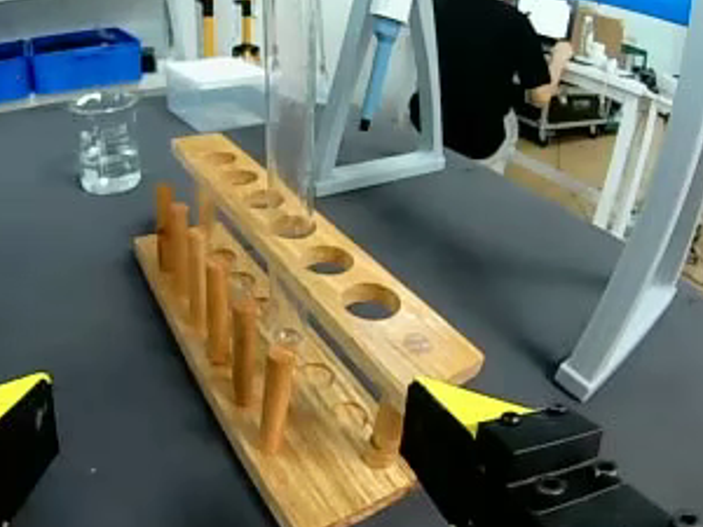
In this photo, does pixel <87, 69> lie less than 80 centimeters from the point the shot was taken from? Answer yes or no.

No

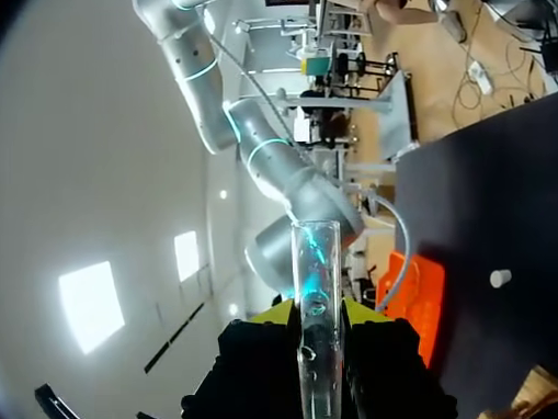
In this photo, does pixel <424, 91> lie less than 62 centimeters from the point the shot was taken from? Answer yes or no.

No

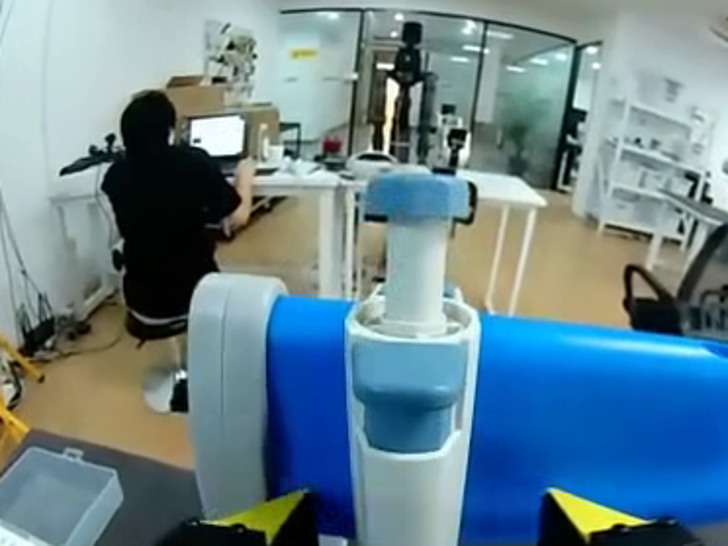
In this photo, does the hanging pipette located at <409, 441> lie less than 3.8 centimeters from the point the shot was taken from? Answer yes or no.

No

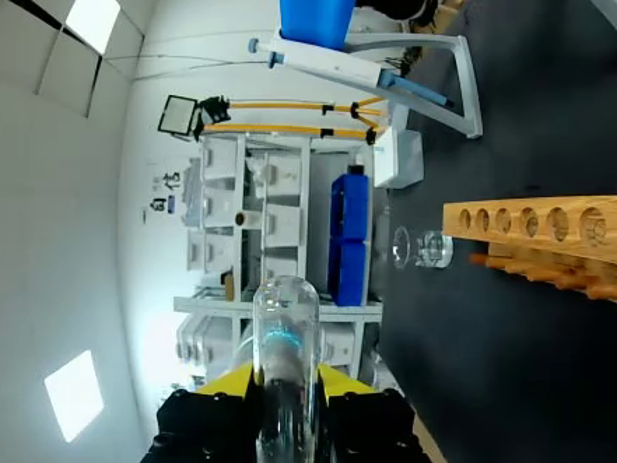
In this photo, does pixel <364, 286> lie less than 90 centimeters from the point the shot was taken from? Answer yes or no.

No

